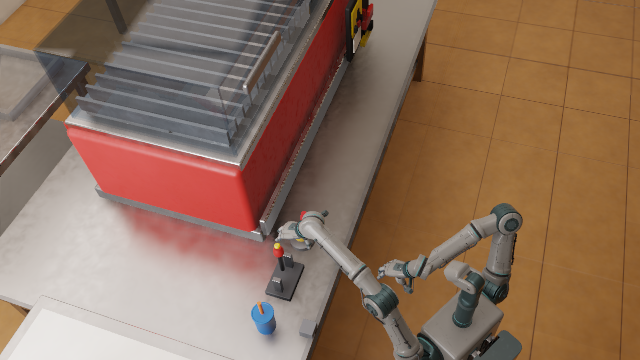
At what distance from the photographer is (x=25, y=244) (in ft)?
9.005

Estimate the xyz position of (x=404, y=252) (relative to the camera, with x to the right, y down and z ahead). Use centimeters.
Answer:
(52.3, 44.9, 352.3)

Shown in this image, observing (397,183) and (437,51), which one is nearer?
(397,183)

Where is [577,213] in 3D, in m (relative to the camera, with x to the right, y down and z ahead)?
(1.636, 0.213, 3.617)

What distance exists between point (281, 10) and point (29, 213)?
5.289ft

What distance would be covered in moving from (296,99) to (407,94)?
1.814 meters

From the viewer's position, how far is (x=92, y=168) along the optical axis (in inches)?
104.70

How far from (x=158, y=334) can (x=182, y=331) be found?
0.099 m

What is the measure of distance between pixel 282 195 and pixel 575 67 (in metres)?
2.921

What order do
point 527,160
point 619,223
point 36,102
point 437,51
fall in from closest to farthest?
point 36,102 < point 619,223 < point 527,160 < point 437,51

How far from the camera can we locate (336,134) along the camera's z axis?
3051mm

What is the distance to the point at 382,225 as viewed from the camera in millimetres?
3652

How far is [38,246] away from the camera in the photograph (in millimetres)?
2733

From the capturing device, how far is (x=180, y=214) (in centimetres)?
272.5

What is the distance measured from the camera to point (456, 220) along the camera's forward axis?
3.641 metres

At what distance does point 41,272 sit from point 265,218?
108.3 centimetres

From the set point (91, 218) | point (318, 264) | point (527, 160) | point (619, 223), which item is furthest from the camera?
point (527, 160)

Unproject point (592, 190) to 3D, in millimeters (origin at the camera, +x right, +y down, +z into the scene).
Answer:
(1779, 69, 3716)

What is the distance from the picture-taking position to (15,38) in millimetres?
5073

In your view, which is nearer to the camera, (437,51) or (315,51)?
(315,51)

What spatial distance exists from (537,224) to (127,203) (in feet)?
8.046

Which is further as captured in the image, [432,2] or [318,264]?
[432,2]

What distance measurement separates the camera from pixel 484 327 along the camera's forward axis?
6.397ft
